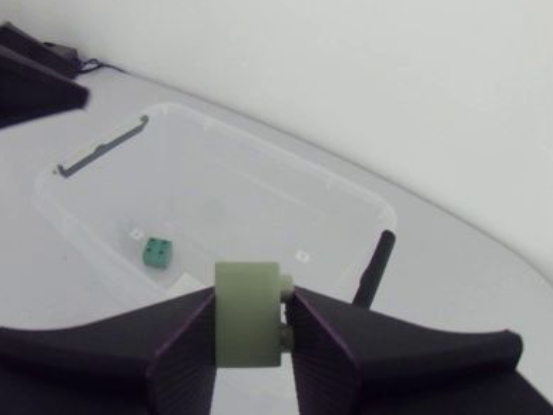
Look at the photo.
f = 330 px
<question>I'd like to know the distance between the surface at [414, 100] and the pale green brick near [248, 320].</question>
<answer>52.8 centimetres</answer>
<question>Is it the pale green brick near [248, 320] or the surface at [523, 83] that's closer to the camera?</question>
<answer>the pale green brick near [248, 320]</answer>
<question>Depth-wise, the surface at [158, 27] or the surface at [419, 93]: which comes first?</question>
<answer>the surface at [419, 93]</answer>
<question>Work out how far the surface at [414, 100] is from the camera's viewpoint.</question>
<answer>50.8 centimetres</answer>
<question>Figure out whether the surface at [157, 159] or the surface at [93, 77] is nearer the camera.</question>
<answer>the surface at [157, 159]</answer>
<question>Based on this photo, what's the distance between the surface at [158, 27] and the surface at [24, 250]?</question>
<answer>57.7 centimetres</answer>
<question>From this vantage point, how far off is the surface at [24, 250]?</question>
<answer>35.6 centimetres</answer>
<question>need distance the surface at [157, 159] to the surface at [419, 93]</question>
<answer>43.2 centimetres</answer>
